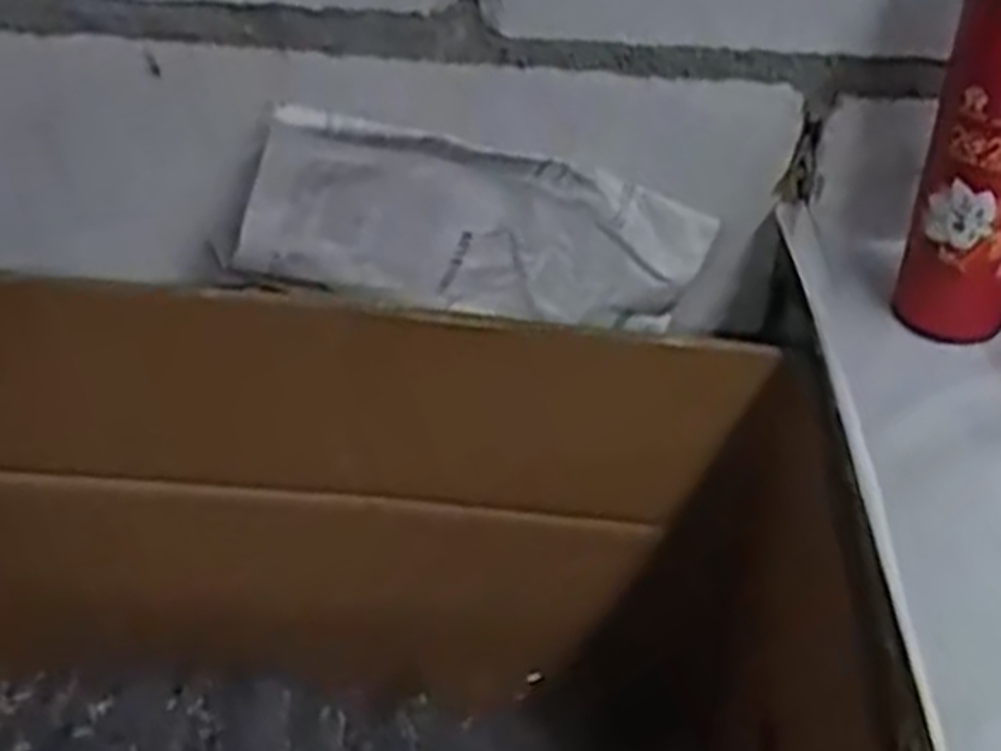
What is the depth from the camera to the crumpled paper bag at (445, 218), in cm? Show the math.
Edges: (254, 185), (696, 277)
True span across the line of sight: about 27.0 cm
Span in the image = sqrt((696 - 254)^2 + (277 - 185)^2) = 451 px
Focal length: about 1230 px
Depth = focal length * true span / span in the image = 1230 * 27.0 / 451 = 73.6 cm
